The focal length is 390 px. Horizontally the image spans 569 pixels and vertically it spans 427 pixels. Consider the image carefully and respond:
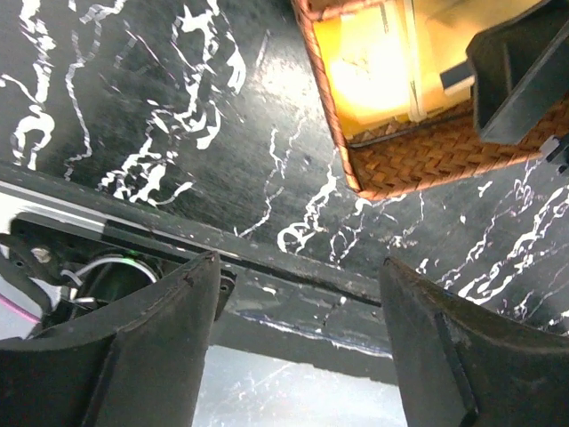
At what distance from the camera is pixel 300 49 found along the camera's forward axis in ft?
0.847

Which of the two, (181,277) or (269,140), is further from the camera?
(269,140)

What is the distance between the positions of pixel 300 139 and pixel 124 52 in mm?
133

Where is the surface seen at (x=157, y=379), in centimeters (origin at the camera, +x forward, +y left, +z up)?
(9.0, 2.9, -3.8)

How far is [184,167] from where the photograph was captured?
0.310 meters

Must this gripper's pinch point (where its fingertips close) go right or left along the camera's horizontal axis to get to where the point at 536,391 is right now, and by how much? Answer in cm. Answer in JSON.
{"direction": "right", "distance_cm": 3.0}

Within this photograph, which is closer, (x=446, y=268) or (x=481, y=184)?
(x=481, y=184)

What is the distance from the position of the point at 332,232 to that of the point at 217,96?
0.153 m

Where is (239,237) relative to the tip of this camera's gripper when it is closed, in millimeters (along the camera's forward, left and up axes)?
(203, 45, -2)

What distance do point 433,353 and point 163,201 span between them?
11.03 inches

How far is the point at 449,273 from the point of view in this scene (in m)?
0.381

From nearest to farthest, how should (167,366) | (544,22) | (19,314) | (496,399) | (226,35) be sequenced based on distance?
(496,399) → (167,366) → (544,22) → (226,35) → (19,314)

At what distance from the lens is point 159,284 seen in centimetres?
10.9

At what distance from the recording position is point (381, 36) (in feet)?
0.792

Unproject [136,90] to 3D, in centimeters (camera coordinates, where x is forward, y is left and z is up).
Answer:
(27.3, 10.3, 8.6)

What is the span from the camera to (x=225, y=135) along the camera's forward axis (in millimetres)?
294

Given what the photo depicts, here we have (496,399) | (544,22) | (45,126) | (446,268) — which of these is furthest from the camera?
(446,268)

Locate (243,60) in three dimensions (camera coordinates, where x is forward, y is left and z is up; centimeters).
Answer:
(26.2, 2.8, 10.3)

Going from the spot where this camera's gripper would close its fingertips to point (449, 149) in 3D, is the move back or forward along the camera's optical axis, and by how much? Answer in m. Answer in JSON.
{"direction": "forward", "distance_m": 0.099}

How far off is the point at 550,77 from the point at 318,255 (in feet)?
0.816

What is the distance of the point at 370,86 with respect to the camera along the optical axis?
10.25 inches

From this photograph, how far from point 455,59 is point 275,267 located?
23.5cm

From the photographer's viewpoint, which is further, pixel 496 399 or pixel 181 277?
pixel 181 277

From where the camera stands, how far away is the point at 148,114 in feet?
0.931

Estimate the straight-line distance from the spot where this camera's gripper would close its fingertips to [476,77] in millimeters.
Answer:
144

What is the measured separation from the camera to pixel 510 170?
12.27 inches

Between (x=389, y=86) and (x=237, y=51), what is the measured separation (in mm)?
105
